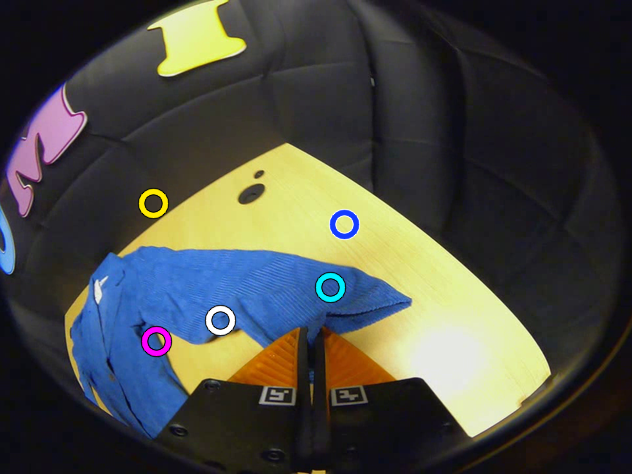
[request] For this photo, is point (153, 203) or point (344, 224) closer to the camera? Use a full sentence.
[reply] Of the two, point (153, 203) and point (344, 224), the one nearest the camera is point (344, 224).
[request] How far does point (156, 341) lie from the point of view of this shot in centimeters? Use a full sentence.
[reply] The distance between the lens and point (156, 341) is 19.3 cm.
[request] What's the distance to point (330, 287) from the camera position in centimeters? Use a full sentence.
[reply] From the viewpoint of this photo, point (330, 287) is 18.6 cm away.
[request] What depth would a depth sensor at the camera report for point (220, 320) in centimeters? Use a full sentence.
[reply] Point (220, 320) lies at roughly 18.9 cm from the camera.
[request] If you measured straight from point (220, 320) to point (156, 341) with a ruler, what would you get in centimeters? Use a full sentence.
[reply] The distance from point (220, 320) to point (156, 341) is 13.6 cm.
